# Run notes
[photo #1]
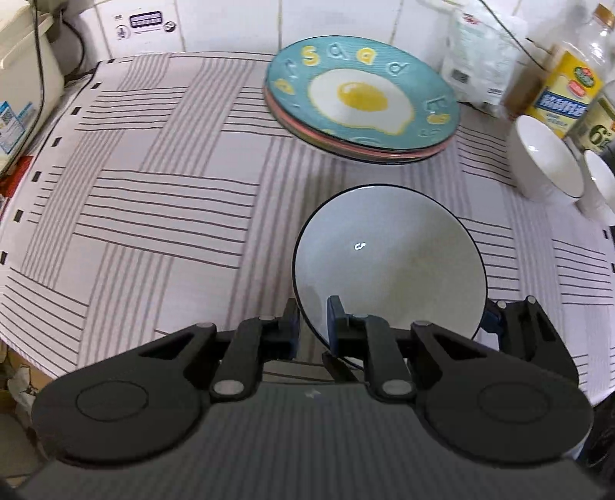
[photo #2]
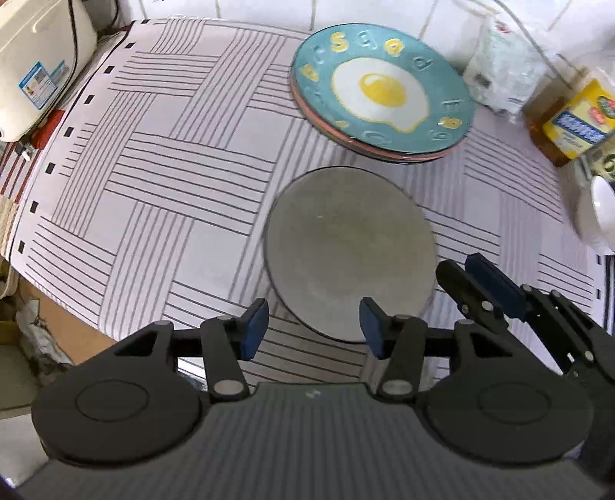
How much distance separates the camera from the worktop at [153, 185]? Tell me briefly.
The camera is 263 mm from the worktop at [153, 185].
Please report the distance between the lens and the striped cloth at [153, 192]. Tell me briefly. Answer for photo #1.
241 mm from the camera.
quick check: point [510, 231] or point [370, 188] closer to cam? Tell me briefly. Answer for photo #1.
point [370, 188]
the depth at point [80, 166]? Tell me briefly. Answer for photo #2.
Depth: 260 mm.
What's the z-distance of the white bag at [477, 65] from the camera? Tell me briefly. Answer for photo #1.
The depth is 262 mm.
